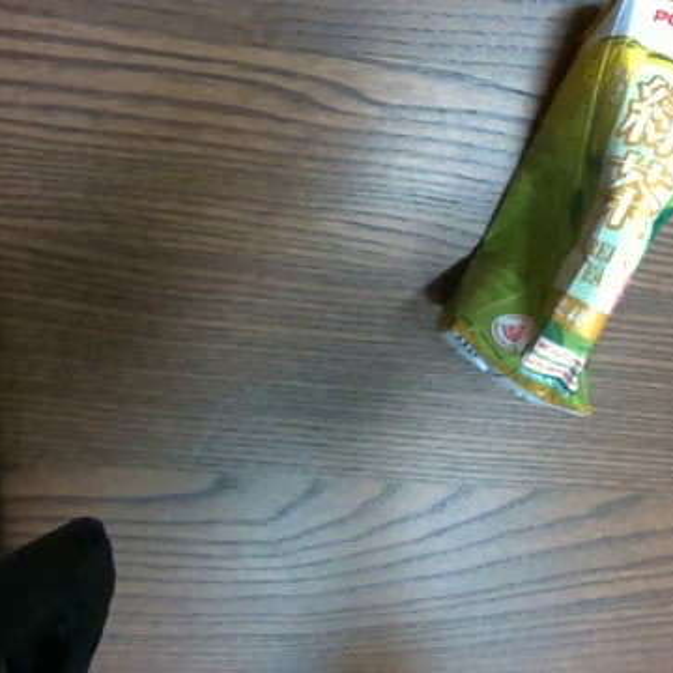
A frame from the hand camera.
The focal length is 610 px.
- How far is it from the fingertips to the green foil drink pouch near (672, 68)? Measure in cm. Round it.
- about 15 cm
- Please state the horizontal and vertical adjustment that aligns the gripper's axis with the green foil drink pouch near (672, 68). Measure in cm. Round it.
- right by 7 cm / up by 7 cm
